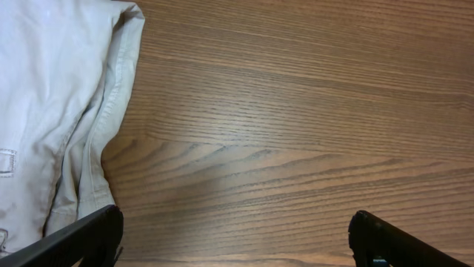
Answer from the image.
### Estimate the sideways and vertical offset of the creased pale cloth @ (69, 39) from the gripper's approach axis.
To center the creased pale cloth @ (69, 39) on the tool axis, the gripper moves 0.135 meters to the left and 0.056 meters up.

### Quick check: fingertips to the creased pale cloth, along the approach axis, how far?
Projected onto the approach axis, the distance from the fingertips to the creased pale cloth comes to 0.136 meters.

